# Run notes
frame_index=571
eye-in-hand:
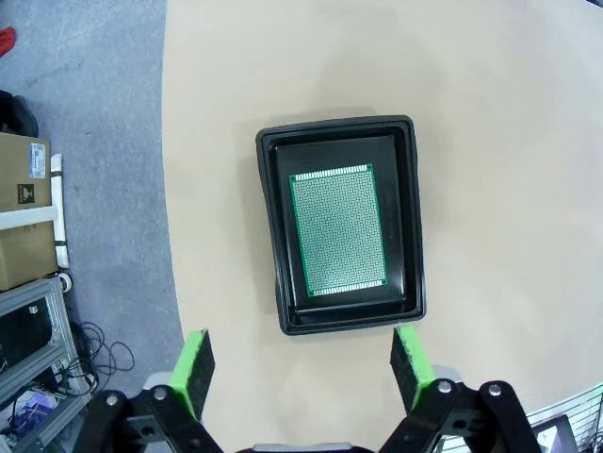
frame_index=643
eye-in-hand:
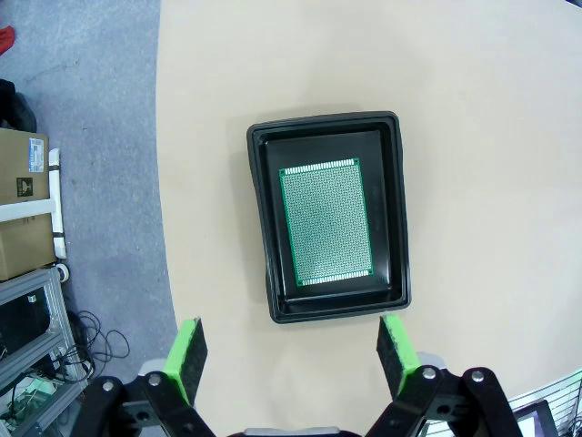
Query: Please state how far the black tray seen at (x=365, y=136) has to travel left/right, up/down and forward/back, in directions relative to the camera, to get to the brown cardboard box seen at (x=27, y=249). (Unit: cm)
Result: 113.4 left, 19.2 down and 70.4 forward
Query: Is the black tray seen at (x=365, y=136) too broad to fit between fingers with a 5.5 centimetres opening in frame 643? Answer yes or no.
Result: Yes
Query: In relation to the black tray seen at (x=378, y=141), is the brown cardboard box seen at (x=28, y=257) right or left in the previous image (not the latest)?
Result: left
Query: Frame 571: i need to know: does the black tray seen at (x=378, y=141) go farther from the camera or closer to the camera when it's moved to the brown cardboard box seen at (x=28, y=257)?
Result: farther
